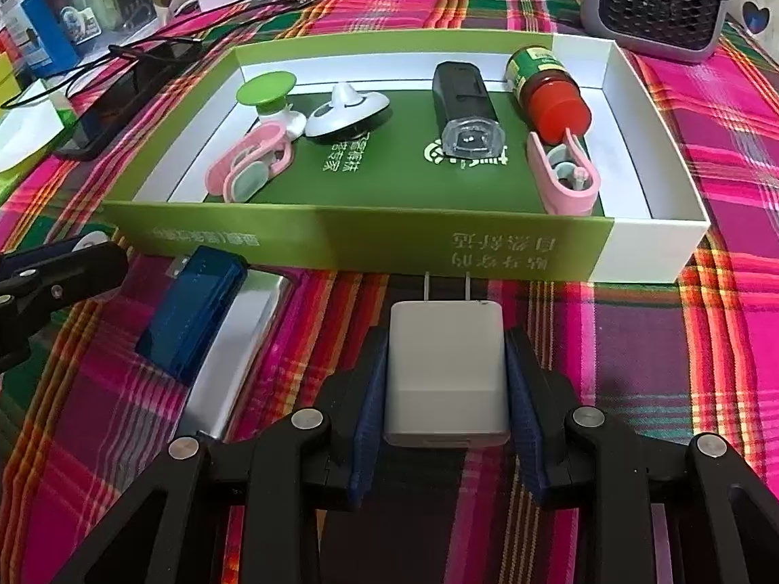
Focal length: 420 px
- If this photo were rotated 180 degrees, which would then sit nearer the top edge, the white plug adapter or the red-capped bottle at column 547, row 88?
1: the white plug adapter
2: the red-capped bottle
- 1
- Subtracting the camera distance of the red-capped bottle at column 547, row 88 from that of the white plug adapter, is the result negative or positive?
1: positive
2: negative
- 2
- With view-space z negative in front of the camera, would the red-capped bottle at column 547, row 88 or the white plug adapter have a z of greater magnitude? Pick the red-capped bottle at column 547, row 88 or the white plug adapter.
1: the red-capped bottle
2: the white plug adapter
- 1
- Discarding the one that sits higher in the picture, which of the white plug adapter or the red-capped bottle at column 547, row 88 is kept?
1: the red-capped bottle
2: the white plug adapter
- 2
